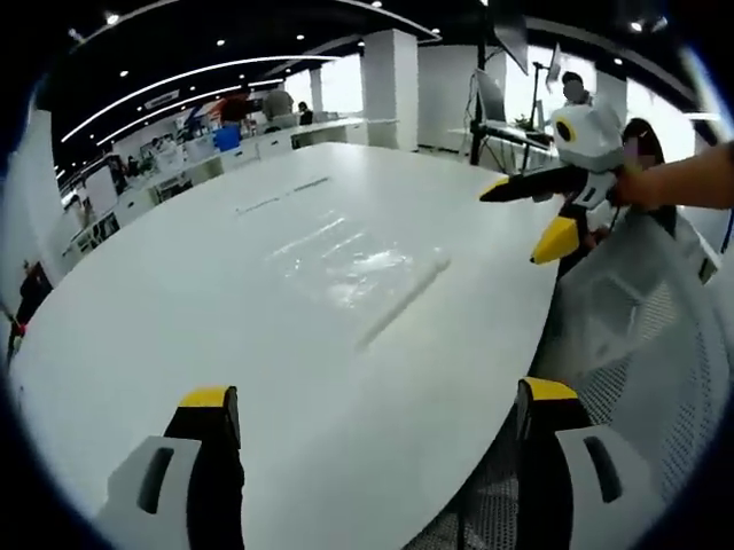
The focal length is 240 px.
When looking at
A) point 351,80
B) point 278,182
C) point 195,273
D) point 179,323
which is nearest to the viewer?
point 179,323

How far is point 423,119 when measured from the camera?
3855mm

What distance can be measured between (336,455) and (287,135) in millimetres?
2792

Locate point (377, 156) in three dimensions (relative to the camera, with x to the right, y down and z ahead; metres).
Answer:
(0.015, -0.450, 0.833)

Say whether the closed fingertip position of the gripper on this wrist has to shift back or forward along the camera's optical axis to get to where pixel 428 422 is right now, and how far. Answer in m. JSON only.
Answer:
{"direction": "forward", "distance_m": 0.038}

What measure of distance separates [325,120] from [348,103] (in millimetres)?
1100

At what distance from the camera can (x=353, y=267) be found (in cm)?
31.2

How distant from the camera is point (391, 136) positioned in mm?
3533

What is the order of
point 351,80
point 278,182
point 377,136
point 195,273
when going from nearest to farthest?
point 195,273 < point 278,182 < point 377,136 < point 351,80

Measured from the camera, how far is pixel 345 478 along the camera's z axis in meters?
0.13

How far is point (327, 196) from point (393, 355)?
0.41 m

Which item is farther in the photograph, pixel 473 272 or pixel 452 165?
pixel 452 165

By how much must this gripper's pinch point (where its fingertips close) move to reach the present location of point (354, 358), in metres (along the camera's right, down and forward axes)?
(-0.015, 0.023, 0.087)

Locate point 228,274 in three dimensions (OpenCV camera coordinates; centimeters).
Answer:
(-21.1, -0.3, 31.0)

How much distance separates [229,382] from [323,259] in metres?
0.20

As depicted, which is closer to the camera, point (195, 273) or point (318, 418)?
point (318, 418)

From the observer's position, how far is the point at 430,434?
15.3 centimetres

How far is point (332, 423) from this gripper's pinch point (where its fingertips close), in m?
0.08

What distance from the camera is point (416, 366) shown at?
0.20m

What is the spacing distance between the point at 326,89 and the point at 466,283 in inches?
227.19

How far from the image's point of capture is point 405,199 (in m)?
0.48

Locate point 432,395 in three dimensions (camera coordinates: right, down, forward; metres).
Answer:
(0.049, 0.098, 0.180)

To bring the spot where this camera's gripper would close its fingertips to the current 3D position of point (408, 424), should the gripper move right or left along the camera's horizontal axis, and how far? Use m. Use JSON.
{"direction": "right", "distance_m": 0.030}

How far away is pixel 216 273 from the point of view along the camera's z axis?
1.025 ft

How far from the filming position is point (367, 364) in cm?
20.5

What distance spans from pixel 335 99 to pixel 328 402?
560.2cm

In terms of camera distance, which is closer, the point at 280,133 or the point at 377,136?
the point at 280,133
